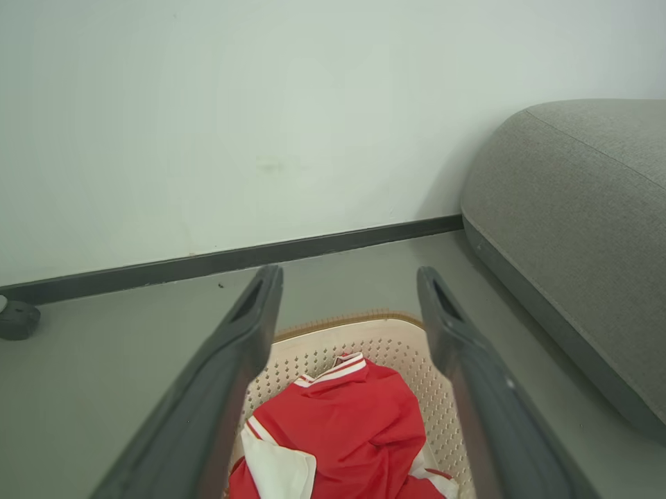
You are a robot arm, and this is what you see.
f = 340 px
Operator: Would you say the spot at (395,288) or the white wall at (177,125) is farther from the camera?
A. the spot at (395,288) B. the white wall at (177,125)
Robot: A.
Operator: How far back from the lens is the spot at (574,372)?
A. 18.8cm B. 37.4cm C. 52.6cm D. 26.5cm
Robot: C.
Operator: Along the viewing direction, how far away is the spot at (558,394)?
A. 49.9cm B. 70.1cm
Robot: A.
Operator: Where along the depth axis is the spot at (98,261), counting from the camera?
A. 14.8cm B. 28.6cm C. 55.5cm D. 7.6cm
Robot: C.
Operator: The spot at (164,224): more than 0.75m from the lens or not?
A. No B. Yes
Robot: A.
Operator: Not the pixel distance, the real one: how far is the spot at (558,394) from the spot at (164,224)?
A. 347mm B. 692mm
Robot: B.
